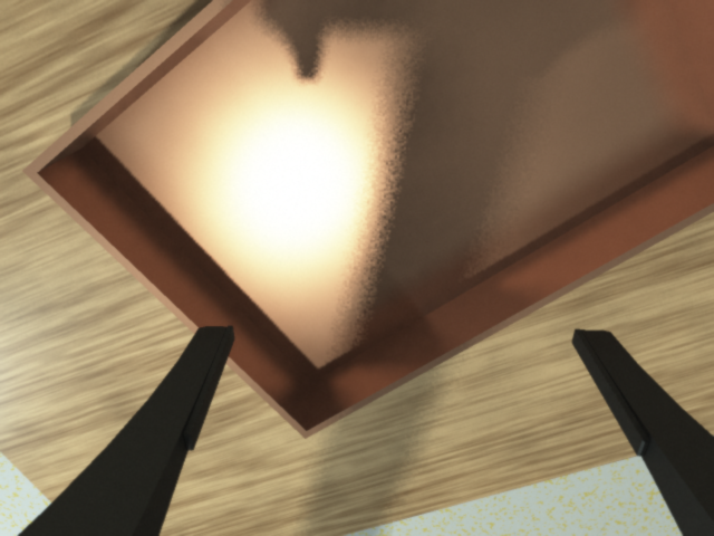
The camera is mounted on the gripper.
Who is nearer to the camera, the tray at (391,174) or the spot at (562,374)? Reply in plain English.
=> From the camera's viewpoint, the closer of the tray at (391,174) and the spot at (562,374) is the tray at (391,174).
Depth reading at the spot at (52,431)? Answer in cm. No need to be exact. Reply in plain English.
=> Measured from the camera, the spot at (52,431) is 32 cm away.
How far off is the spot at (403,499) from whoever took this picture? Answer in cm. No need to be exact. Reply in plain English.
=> Measured from the camera, the spot at (403,499) is 36 cm away.
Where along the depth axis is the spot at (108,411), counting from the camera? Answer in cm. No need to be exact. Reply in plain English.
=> The spot at (108,411) sits 32 cm from the camera.
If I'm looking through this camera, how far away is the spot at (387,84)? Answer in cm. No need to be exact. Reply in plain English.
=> Along the camera's viewing axis, the spot at (387,84) is 23 cm out.
